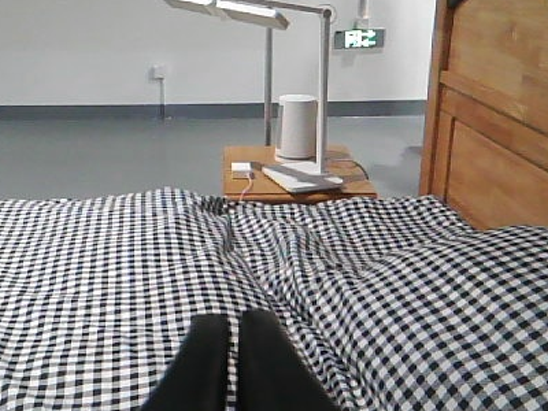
Judging from the image, how far is the white lamp at pixel (x=251, y=14) from pixel (x=185, y=263)?
1. 0.67 m 2. 4.04 m 3. 2.21 m 4. 1.21 m
=> 1
Report the depth value at the white lamp at pixel (x=251, y=14).
1. 1.50 m 2. 0.76 m 3. 2.98 m 4. 0.38 m
=> 1
How far do you reckon pixel (x=347, y=210) is from pixel (x=289, y=259)?
1. 0.20 m 2. 0.65 m 3. 0.36 m
=> 3
Tell me which of pixel (x=289, y=259) and pixel (x=281, y=213) sits nearer to the lens.
1. pixel (x=281, y=213) 2. pixel (x=289, y=259)
=> 2
